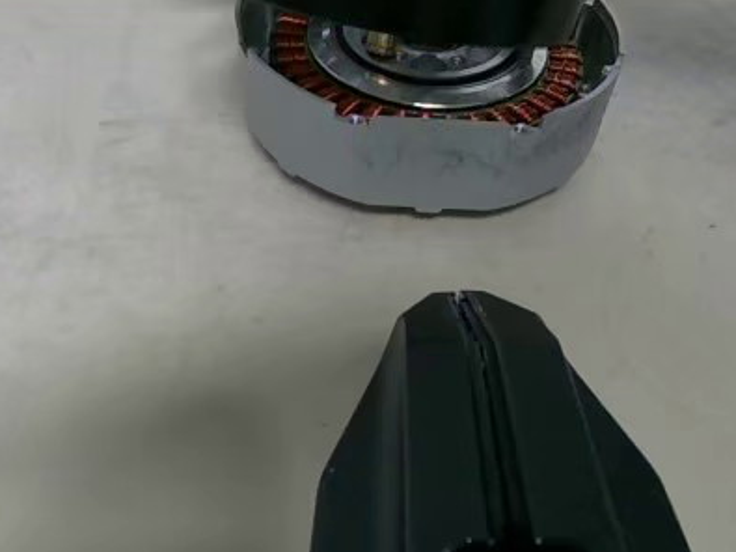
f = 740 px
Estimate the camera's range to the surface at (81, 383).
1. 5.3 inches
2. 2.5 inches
1.
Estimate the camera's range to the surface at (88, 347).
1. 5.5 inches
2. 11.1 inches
1.
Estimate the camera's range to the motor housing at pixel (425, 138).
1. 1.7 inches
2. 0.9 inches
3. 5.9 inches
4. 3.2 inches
3.
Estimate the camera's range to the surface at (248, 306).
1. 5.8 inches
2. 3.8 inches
1.
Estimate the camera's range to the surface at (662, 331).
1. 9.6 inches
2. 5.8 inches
2.
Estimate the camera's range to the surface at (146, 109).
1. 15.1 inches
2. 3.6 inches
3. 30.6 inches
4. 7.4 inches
4.
